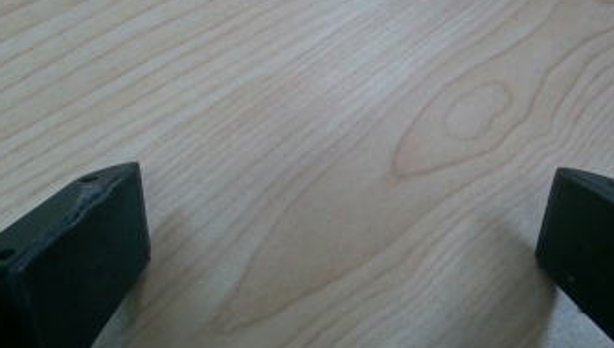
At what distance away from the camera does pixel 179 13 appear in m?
0.127

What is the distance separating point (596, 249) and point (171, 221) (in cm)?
9.0

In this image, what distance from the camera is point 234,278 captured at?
0.094 metres

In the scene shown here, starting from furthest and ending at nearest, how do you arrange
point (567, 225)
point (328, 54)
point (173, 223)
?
point (328, 54) > point (173, 223) > point (567, 225)

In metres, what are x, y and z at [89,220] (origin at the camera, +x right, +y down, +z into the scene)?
(-0.036, 0.008, 0.066)

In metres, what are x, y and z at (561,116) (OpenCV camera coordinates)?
(0.072, -0.016, 0.113)

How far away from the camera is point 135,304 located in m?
0.091

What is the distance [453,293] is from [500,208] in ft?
0.085

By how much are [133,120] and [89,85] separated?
1.9cm

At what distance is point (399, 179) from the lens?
4.12 inches

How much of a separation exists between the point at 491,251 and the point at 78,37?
0.439 feet

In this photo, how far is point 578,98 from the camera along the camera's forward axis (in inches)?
4.54

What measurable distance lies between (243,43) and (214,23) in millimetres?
13

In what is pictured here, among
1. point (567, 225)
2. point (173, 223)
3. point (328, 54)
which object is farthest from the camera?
point (328, 54)

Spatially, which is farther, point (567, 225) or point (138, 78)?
point (138, 78)

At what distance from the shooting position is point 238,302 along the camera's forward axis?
0.092m

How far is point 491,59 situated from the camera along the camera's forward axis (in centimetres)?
12.1

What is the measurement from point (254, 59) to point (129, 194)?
0.059m

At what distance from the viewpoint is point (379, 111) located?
11.3cm

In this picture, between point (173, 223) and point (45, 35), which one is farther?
point (45, 35)

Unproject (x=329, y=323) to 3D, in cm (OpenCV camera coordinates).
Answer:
(0.5, 3.4, 9.0)

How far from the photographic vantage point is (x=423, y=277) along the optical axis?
3.73 inches

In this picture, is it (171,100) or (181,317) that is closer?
(181,317)
